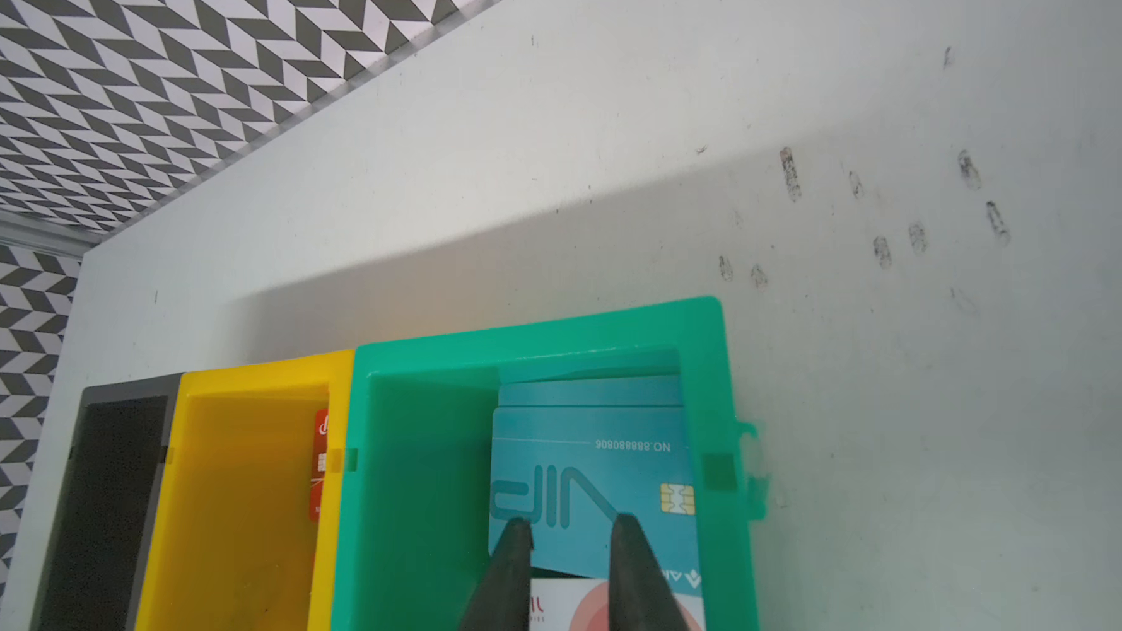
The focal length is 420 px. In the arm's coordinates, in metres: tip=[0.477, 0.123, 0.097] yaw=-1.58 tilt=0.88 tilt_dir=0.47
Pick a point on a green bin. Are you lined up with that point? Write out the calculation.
Green bin: pixel (421, 494)
Spot straight below the gripper: (639, 504)
Gap right in the image ≈ -0.067 m
Gap up in the image ≈ 0.002 m
Image right, in the arm's axes = (cos(yaw), sin(yaw)) = (cos(-1.58), sin(-1.58)) = (-0.009, -1.000)
Image up, in the arm's axes = (-sin(yaw), cos(yaw)) = (1.000, -0.009)
Move = gap right × image right + gap up × image up = -0.067 × (-0.009, -1.000) + 0.002 × (1.000, -0.009) = (0.003, 0.067) m
Target = tip + move = (0.477, 0.123) + (0.003, 0.067) = (0.480, 0.190) m
Length of the move = √(0.003² + 0.067²) = 0.067 m
Lined up (within 0.02 m)? 0.067 ≥ 0.02, so no
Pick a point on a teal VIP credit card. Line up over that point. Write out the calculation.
Teal VIP credit card: pixel (593, 468)
Spot straight below the gripper: (639, 504)
Gap right in the image ≈ -0.016 m
Gap up in the image ≈ 0.011 m
Image right, in the arm's axes = (cos(yaw), sin(yaw)) = (cos(-1.58), sin(-1.58)) = (-0.009, -1.000)
Image up, in the arm's axes = (-sin(yaw), cos(yaw)) = (1.000, -0.009)
Move = gap right × image right + gap up × image up = -0.016 × (-0.009, -1.000) + 0.011 × (1.000, -0.009) = (0.011, 0.016) m
Target = tip + move = (0.477, 0.123) + (0.011, 0.016) = (0.488, 0.139) m
Length of the move = √(0.011² + 0.016²) = 0.019 m
Already lined up (within 0.02 m)? 0.019 < 0.02, so yes
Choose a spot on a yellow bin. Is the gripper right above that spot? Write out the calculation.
Yellow bin: pixel (239, 494)
Spot straight below the gripper: (639, 504)
Gap right in the image ≈ -0.184 m
Gap up in the image ≈ -0.006 m, after correcting for the viewing angle (in raw pixels, the point is above the landing spot)
Image right, in the arm's axes = (cos(yaw), sin(yaw)) = (cos(-1.58), sin(-1.58)) = (-0.009, -1.000)
Image up, in the arm's axes = (-sin(yaw), cos(yaw)) = (1.000, -0.009)
Move = gap right × image right + gap up × image up = -0.184 × (-0.009, -1.000) + (-0.006) × (1.000, -0.009) = (-0.004, 0.184) m
Target = tip + move = (0.477, 0.123) + (-0.004, 0.184) = (0.473, 0.307) m
Length of the move = √((-0.004)² + 0.184²) = 0.184 m
Lined up (within 0.02 m)? 0.184 ≥ 0.02, so no
